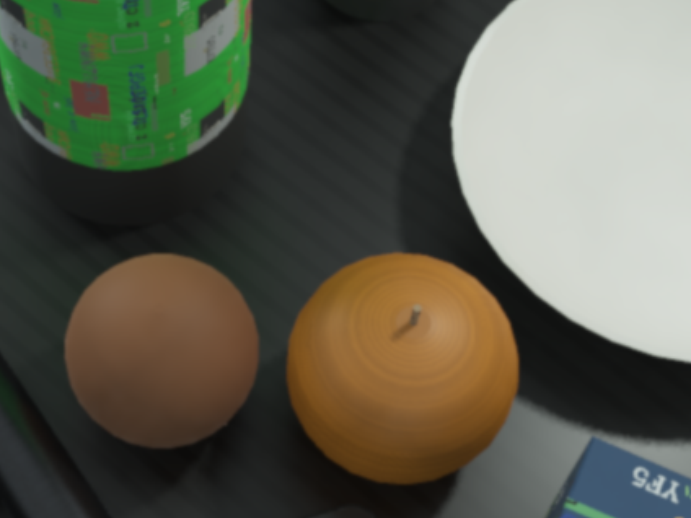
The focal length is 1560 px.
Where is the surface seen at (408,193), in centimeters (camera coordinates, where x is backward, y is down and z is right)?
(-58.6, -2.5, 2.3)

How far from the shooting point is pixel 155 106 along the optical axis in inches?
19.85

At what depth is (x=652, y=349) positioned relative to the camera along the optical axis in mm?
524

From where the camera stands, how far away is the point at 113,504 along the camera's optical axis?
52.0 cm

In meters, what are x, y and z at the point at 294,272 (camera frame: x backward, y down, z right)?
(-0.567, 0.005, -0.019)

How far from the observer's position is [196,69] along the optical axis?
0.498 metres

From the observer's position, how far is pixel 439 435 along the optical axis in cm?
48.3

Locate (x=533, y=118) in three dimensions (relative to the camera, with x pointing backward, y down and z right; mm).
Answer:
(-594, -53, 71)

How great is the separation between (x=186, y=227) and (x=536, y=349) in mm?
134

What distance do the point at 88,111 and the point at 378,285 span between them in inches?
4.34

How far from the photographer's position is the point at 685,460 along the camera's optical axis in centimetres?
54.4

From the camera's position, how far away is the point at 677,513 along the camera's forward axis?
0.450m

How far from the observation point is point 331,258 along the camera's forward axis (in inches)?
22.46

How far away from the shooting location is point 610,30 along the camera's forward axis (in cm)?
60.8
